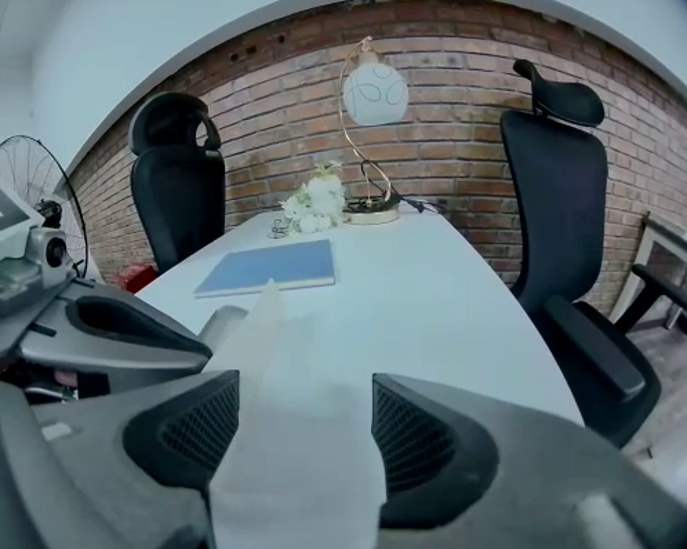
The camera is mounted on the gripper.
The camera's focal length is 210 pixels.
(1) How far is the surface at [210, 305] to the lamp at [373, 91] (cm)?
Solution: As the crow flies, the surface at [210, 305] to the lamp at [373, 91] is 45.2 centimeters.
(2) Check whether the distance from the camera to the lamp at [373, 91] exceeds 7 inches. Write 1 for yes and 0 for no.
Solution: 1
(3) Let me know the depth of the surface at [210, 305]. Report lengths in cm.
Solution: The z-distance from the camera to the surface at [210, 305] is 24.6 centimeters.
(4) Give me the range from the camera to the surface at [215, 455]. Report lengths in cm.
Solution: The camera is separated from the surface at [215, 455] by 5.8 centimeters.
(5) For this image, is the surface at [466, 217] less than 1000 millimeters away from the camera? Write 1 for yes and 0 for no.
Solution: 1
